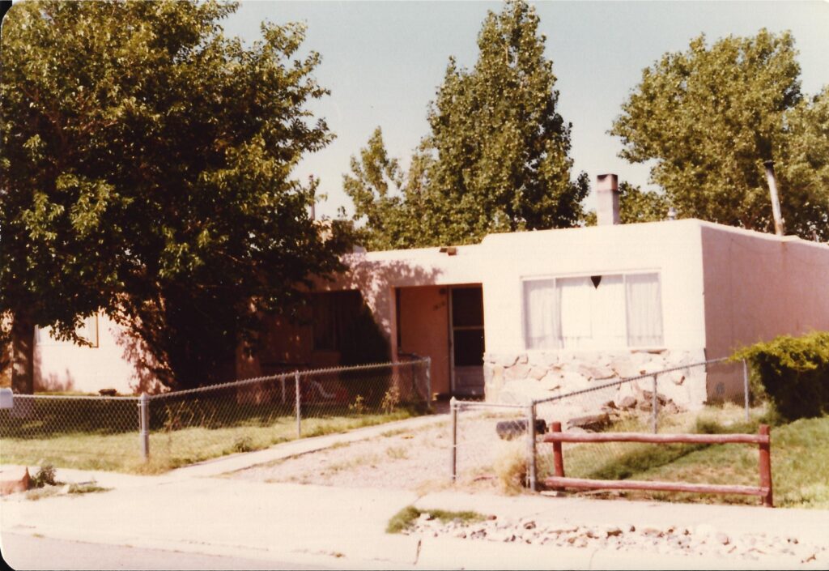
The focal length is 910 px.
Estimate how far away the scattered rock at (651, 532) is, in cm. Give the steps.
Edge pixels: (641, 531), (664, 534)
Physical size ≈ 19.7 cm
Size in pixels = √((664 - 641)² + (534 - 531)²) = 23 px
Distance = focal length · physical size / size in pixels = 910 · 19.7 / 23 = 779.4 cm
